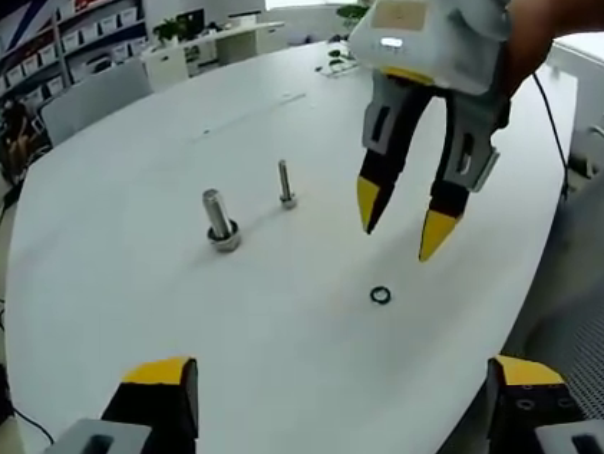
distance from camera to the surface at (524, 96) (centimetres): 66.3
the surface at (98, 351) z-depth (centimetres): 23.2
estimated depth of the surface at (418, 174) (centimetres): 38.6
